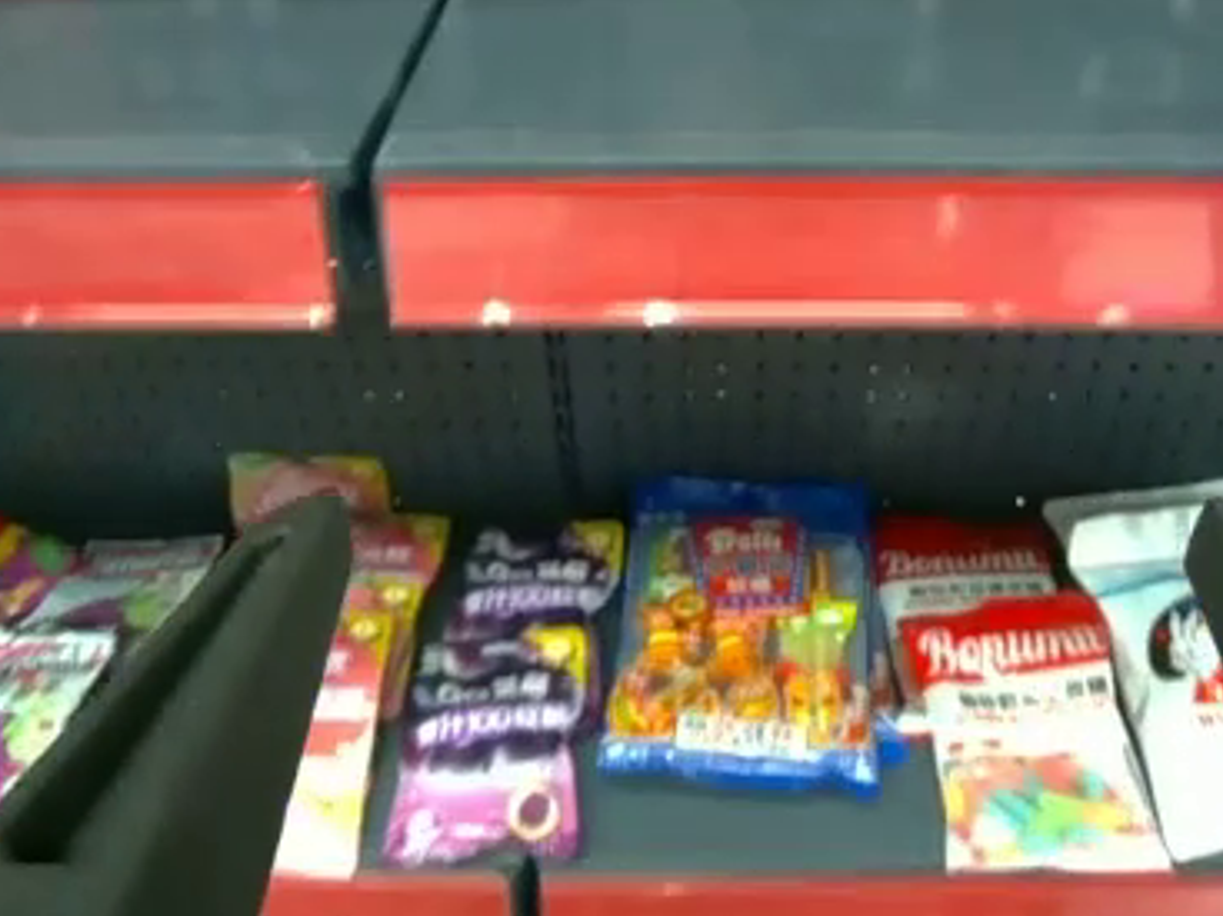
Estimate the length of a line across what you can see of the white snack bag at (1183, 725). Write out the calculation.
True size ≈ 21.0 cm
Edge pixels: (1126, 512), (1217, 849)
Size in pixels = √((1217 - 1126)² + (849 - 512)²) = 349 px
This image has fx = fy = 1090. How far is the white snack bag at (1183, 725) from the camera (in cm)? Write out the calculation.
Depth = focal length · true size / size in pixels = 1090 · 21.0 / 349 = 65.6 cm
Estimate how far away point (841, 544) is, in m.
0.720
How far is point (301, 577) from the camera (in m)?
0.111
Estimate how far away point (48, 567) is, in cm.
75.6
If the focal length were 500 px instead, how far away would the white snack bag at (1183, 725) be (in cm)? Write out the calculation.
Depth = focal length · true size / size in pixels = 500 · 21.0 / 349 = 30.1 cm
